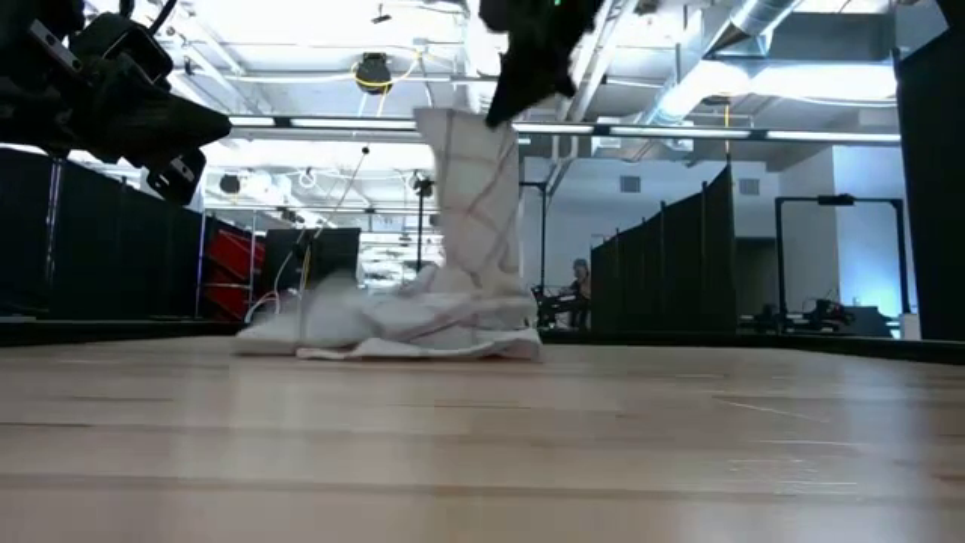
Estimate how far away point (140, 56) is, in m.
0.396
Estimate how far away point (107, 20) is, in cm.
37.8
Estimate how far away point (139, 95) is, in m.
0.360
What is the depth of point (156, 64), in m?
0.410
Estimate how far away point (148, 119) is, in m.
0.350
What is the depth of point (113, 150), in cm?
38.4
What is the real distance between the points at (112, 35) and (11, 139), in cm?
11.1
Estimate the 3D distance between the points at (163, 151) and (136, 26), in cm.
10.2
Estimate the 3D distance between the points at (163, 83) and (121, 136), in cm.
10.8
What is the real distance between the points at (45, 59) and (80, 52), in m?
0.050
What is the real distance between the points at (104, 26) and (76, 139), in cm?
9.3
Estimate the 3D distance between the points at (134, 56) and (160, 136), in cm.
9.2
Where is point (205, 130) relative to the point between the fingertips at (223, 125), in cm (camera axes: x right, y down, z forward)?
-1.0, 0.5, -0.7
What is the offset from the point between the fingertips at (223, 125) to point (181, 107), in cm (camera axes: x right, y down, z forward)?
-2.7, -1.1, -0.8
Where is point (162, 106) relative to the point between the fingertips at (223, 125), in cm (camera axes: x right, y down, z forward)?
-4.0, -1.1, -1.0
